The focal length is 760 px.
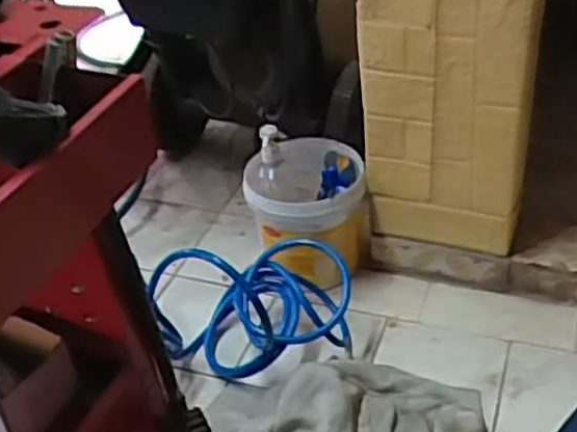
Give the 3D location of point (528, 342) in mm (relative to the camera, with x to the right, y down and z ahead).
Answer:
(367, 193, 1156)

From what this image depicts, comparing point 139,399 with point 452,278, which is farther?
point 452,278

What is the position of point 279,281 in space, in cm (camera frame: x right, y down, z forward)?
(-1.4, 10.0, 115.9)

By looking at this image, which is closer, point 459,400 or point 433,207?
point 459,400

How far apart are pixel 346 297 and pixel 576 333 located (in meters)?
0.36

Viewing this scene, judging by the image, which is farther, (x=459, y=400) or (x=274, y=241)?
(x=274, y=241)

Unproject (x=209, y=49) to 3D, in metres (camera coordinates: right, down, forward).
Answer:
(-0.122, -0.259, 1.191)

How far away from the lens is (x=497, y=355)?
44.80 inches

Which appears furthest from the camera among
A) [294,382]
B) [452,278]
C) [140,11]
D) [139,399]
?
[452,278]

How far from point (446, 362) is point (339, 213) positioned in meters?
0.27

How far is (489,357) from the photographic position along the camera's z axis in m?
1.14

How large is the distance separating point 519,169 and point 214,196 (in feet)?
1.90

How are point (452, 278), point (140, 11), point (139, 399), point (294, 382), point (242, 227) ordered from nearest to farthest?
point (139, 399) → point (294, 382) → point (140, 11) → point (452, 278) → point (242, 227)

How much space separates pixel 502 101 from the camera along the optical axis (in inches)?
40.42

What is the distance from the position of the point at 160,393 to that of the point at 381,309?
0.59m

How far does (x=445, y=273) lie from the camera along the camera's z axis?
124.4cm

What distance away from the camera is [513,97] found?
1020 millimetres

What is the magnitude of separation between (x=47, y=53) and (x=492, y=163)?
0.79 m

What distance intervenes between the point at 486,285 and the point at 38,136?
98.5cm

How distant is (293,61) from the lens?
115.9 cm

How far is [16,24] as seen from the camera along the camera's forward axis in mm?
512

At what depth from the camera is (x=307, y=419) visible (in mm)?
1001

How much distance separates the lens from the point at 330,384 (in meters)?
1.02
